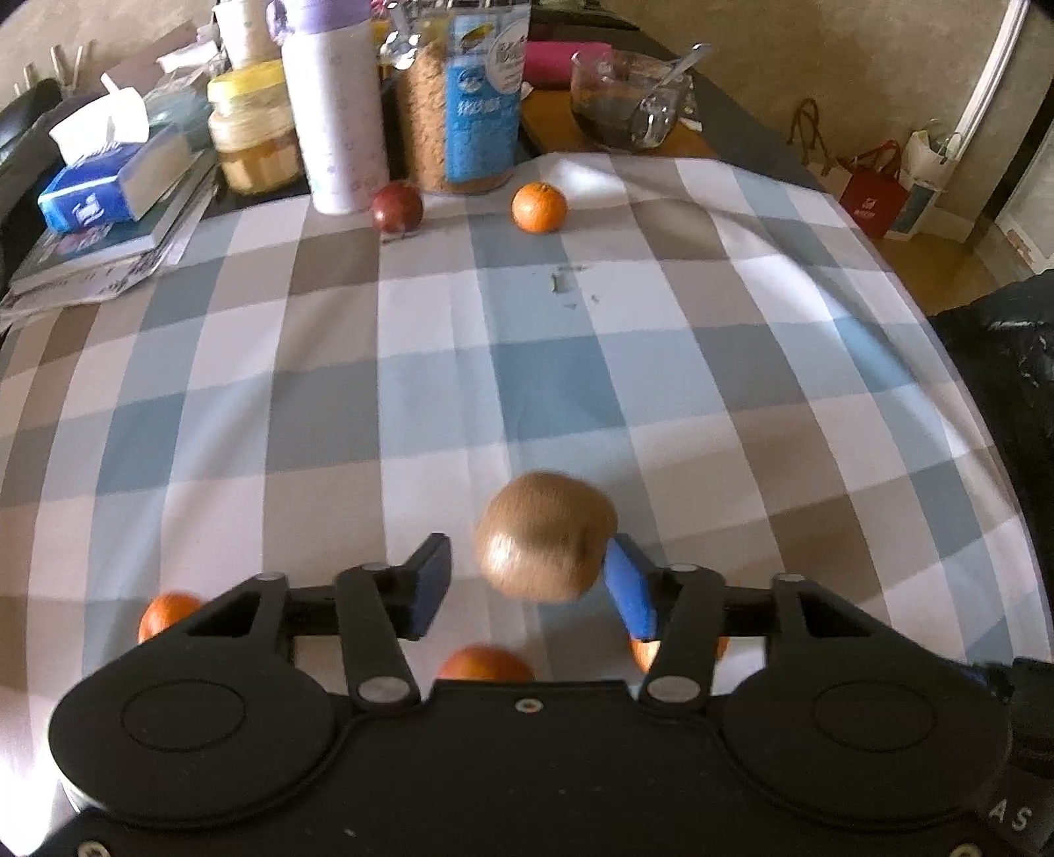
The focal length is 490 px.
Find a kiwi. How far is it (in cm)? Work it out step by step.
Position in the image: (546, 536)
Edge pixels: (518, 598), (567, 476)
Apparent span = √((567 - 518)² + (598 - 476)²) = 131 px
True span ≈ 5.2 cm
Depth = focal length · true span / apparent span = 490 · 5.2 / 131 = 19.5 cm
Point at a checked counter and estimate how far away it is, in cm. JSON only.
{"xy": [593, 368], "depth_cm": 27.3}
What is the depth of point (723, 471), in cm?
24.6
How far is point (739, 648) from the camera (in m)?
0.194
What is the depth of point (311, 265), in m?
0.303
